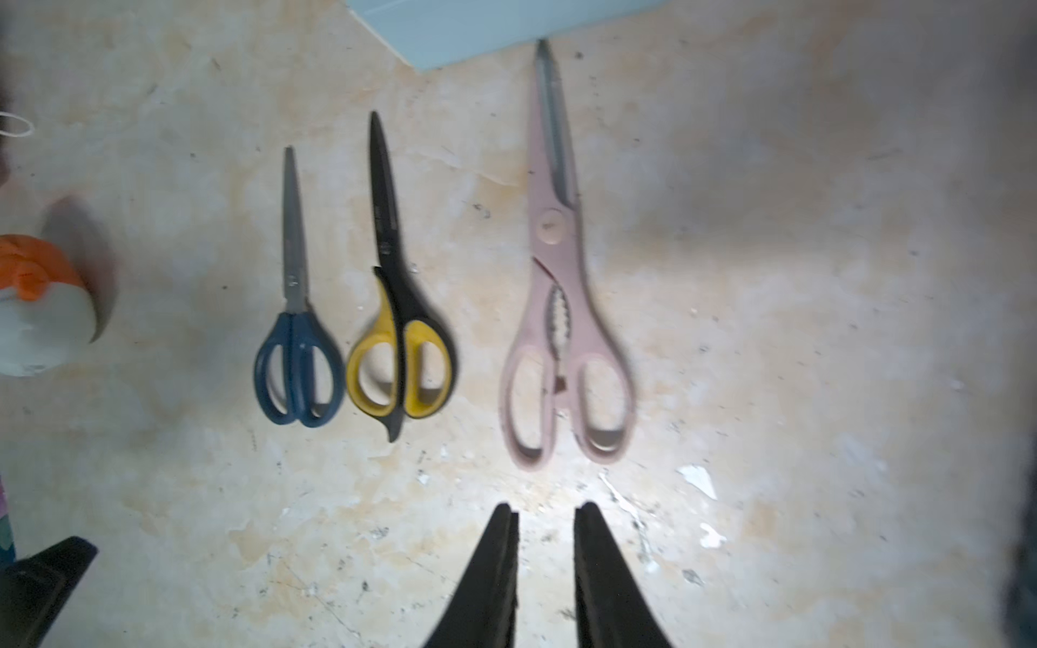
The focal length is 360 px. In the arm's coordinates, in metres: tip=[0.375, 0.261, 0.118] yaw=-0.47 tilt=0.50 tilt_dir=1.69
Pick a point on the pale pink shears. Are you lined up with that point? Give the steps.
Pale pink shears: pixel (555, 314)
Spot straight below the gripper: (578, 413)
Error right in the image ≈ -0.013 m
Error up in the image ≈ 0.048 m
Image right, in the arm's axes = (cos(yaw), sin(yaw)) = (cos(-0.47), sin(-0.47)) = (0.892, -0.453)
Image up, in the arm's axes = (-sin(yaw), cos(yaw)) = (0.453, 0.892)
Move = error right × image right + error up × image up = -0.013 × (0.892, -0.453) + 0.048 × (0.453, 0.892) = (0.010, 0.049) m
Goal = tip + move = (0.375, 0.261) + (0.010, 0.049) = (0.385, 0.310) m
Length of the move = √(0.010² + 0.049²) = 0.050 m
Lined up (within 0.02 m)? 0.050 ≥ 0.02, so no
